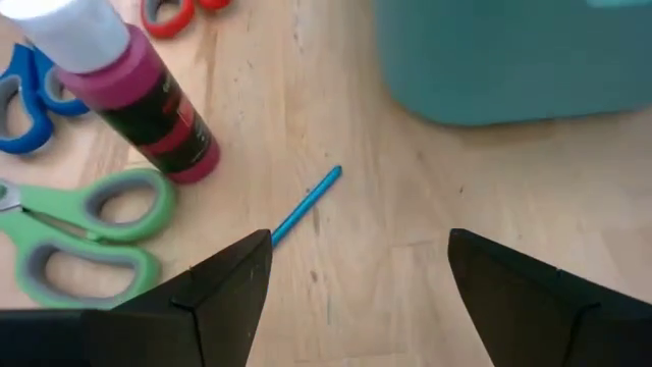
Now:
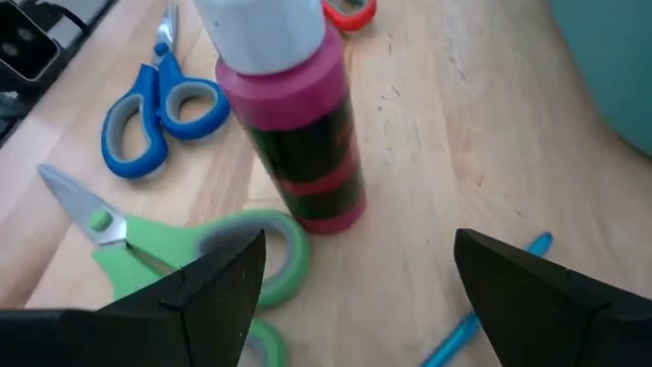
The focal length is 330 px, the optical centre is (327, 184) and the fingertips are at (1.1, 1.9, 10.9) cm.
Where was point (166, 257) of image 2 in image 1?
[61, 215]
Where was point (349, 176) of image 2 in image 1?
[187, 138]
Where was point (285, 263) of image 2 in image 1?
[150, 208]
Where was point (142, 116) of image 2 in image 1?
[22, 97]
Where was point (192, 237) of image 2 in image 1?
[80, 196]
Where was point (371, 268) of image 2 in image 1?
[221, 204]
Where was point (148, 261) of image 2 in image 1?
[44, 220]
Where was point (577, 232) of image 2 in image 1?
[359, 164]
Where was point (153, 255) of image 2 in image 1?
[50, 215]
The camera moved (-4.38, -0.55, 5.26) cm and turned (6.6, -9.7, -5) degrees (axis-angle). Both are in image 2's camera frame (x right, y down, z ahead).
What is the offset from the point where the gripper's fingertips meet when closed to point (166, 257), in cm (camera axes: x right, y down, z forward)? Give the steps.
In image 1: (61, 215)
Lens distortion: small, but the parallax is too slight for a reliable depth
Depth by eye ≈ 13.4 cm
Right of the camera = (x - centre x) × depth / focal length = (166 - 327) × 13.4 / 330 = -6.5 cm
Down from the camera = (y - centre y) × depth / focal length = (257 - 184) × 13.4 / 330 = 3.0 cm
Offset = (right, down, depth) - fingertips = (-6.5, 3.0, 13.4) - (1.1, 1.9, 10.9) = (-7.6, 1.1, 2.5) cm
If I closed now, would that point be between the fingertips? no
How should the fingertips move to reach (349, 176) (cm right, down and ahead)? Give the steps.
In image 1: (187, 138)
Lens distortion: small
With the camera's turn undone = (187, 138) rotated by (-6.6, 9.7, 5) degrees = (253, 169)
Disparity in x = 253 - 349 = -96 px
Pixels from centre = 253 - 327 = -74 px
Depth = (focal length × move right - pixels from centre × move ahead) / disparity = (330 × (-4.38) - (-74) × 5.26) / (-96) = (-1445.4 - (-389.24)) / (-96) = -1056.16 / (-96) = 11.0 cm
Right of the camera = (x - centre x) × depth / focal length = (349 - 327) × 11.0 / 330 = 0.7 cm
Down from the camera = (y - centre y) × depth / focal length = (176 - 184) × 11.0 / 330 = -0.3 cm
Offset = (right, down, depth) - fingertips = (0.7, -0.3, 11.0) - (1.1, 1.9, 10.9) = (-0.4, -2.2, 0.1) cm
If I closed now, would that point be between the fingertips? no
